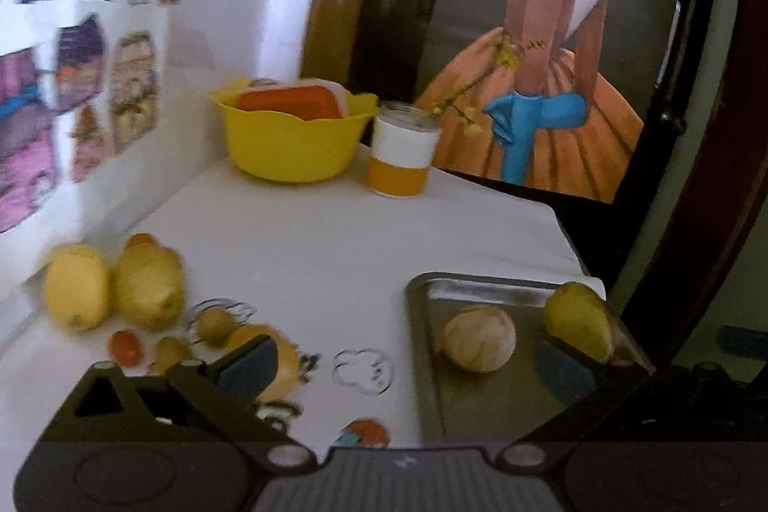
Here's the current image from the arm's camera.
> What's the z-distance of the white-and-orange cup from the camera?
47.6 centimeters.
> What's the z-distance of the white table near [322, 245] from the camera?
38.1 centimeters.
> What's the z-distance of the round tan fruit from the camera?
26.2 centimeters.
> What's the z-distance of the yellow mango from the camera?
28.7 centimeters.
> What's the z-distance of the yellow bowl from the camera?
41.4 centimeters.
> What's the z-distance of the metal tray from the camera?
27.7 centimeters.
